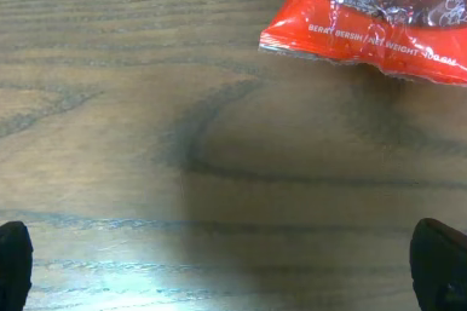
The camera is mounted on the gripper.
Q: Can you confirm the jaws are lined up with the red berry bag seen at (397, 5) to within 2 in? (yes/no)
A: no
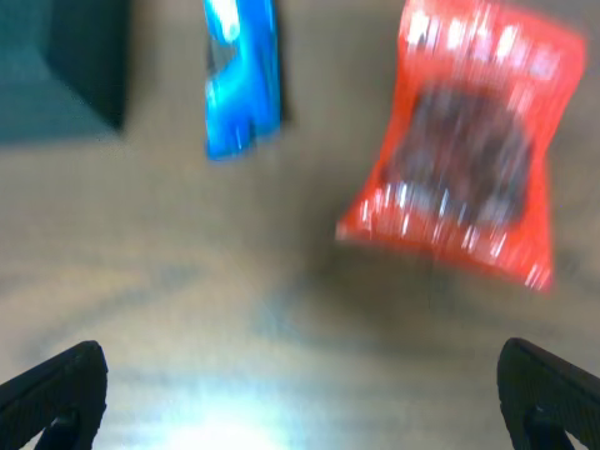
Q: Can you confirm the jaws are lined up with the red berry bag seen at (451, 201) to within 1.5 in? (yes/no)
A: no
